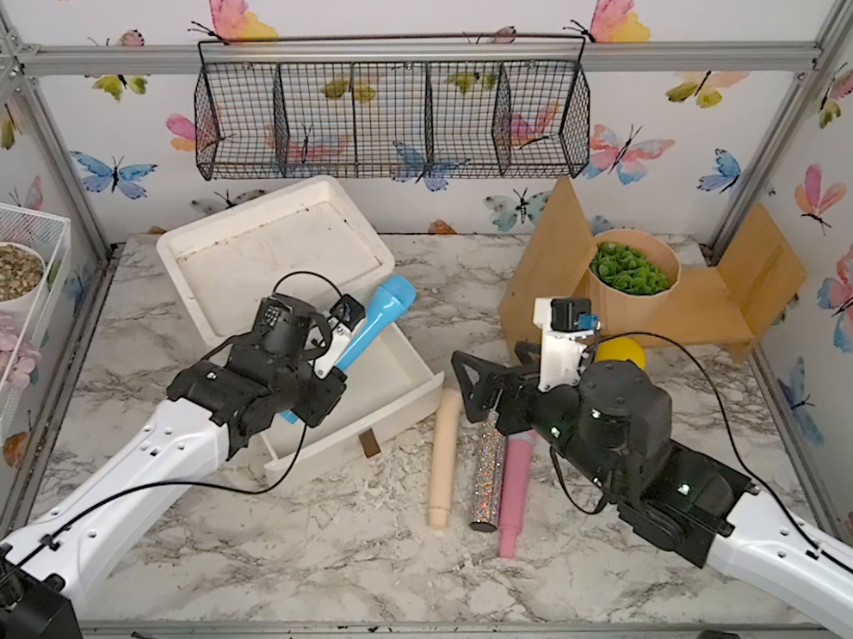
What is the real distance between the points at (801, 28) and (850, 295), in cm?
39.2
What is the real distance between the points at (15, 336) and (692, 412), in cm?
93.8
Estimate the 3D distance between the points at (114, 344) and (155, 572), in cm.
40.2
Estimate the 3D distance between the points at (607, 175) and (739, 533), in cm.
79.0
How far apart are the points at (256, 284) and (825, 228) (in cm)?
84.7
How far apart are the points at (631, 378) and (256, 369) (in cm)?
33.7
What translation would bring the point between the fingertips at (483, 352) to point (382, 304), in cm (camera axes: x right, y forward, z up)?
-11.2, 9.7, 5.5
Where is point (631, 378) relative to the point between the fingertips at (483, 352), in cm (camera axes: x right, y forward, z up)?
9.4, -18.4, -1.1
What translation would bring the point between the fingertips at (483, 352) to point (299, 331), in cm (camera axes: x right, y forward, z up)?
-19.5, -8.5, 2.6
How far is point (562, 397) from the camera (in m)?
0.626
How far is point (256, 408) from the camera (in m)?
0.580
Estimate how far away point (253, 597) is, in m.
0.839
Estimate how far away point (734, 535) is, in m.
0.499
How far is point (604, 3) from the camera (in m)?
0.925
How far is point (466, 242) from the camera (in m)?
1.246
